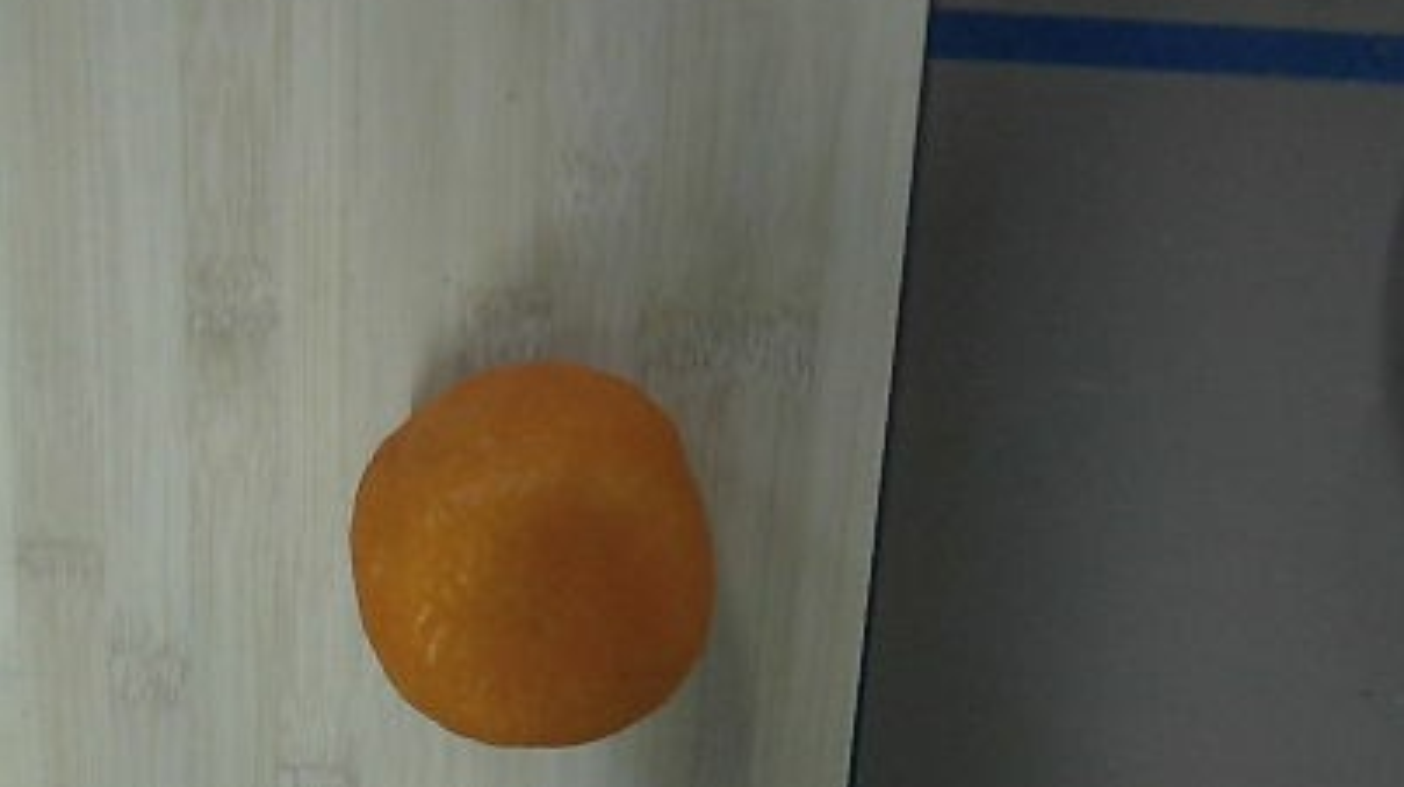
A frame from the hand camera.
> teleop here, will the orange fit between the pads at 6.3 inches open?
Yes.
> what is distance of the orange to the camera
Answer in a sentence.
It's 11.3 inches away.
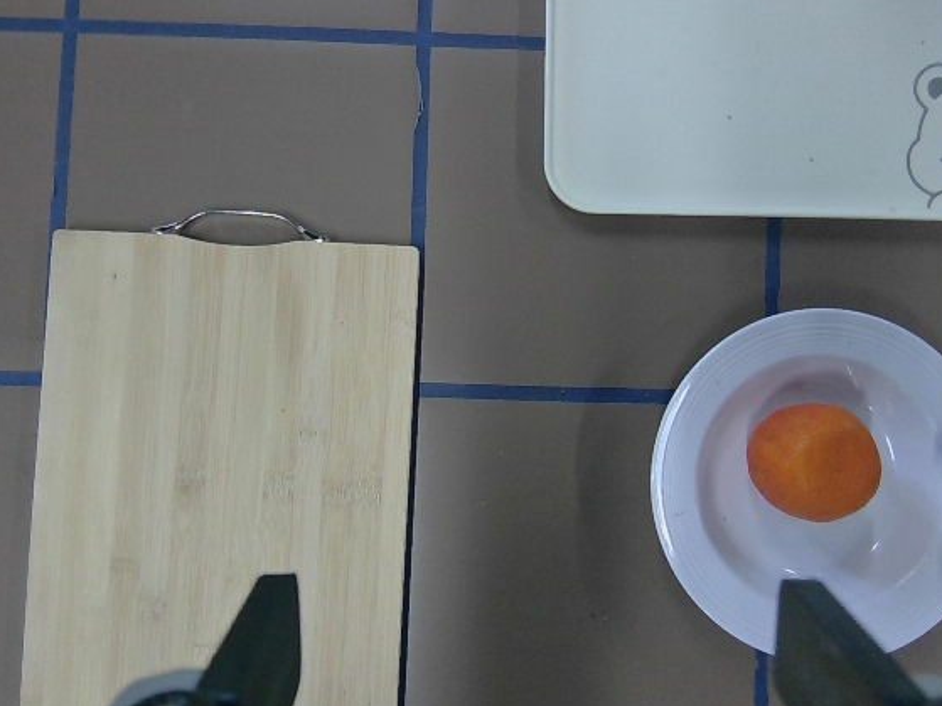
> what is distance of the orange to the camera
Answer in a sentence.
It's 17.9 inches away.
